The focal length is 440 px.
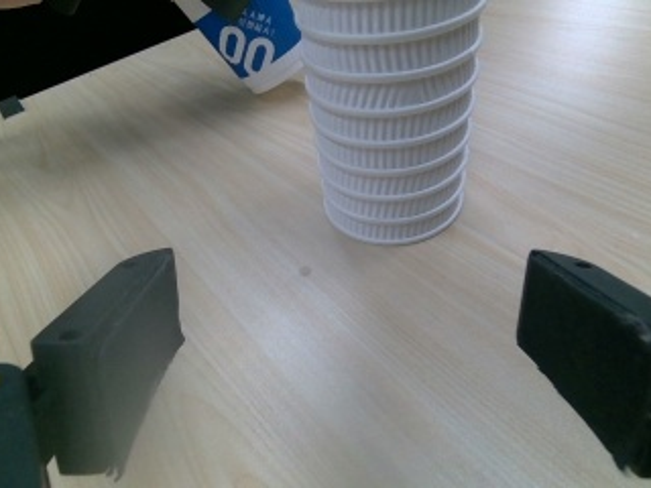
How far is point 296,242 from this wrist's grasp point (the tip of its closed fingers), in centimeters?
13.1

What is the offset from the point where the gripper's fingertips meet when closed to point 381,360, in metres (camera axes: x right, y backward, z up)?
(0.019, -0.072, -0.042)

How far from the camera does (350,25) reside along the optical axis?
6.29 inches

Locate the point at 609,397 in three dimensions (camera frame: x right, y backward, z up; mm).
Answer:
(47, -74, -25)

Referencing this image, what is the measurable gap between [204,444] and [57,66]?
1.22 metres

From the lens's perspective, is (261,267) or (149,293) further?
(261,267)

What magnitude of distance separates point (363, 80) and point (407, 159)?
0.138 ft

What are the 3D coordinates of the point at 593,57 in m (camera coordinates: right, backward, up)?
(0.206, -0.346, 0.144)

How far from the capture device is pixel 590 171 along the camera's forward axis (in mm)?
254

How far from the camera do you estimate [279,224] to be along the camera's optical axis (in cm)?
25.4

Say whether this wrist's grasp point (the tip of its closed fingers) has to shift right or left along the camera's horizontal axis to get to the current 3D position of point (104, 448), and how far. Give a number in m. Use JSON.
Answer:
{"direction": "left", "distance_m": 0.038}

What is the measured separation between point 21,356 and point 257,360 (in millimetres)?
119

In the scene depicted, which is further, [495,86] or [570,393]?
[495,86]

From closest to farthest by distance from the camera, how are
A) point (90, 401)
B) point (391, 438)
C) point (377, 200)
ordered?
point (90, 401)
point (391, 438)
point (377, 200)

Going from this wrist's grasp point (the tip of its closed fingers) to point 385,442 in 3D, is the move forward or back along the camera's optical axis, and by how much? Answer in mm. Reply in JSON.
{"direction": "forward", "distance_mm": 49}

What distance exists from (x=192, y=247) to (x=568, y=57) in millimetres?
321

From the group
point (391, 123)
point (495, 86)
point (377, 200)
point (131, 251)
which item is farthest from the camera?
point (495, 86)

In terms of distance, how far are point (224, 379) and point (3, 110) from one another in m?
0.42

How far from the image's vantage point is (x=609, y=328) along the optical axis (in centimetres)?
7.4

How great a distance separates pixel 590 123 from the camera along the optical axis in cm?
28.7

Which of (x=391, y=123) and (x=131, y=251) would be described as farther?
(x=131, y=251)

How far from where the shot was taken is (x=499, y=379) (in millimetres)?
173

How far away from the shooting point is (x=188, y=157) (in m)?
0.32

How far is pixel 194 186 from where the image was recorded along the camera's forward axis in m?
0.29

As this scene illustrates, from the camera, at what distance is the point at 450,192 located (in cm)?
22.0

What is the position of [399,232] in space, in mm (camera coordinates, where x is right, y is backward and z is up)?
(37, -226, 6)

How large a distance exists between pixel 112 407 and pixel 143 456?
122 mm
